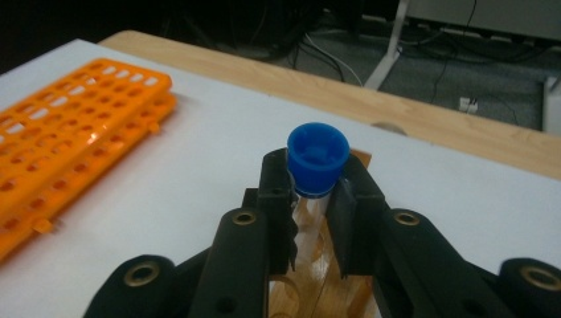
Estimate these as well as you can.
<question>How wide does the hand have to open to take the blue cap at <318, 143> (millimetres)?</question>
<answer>17 millimetres.</answer>
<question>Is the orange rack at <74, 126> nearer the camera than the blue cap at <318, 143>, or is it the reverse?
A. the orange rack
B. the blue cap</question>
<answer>B</answer>
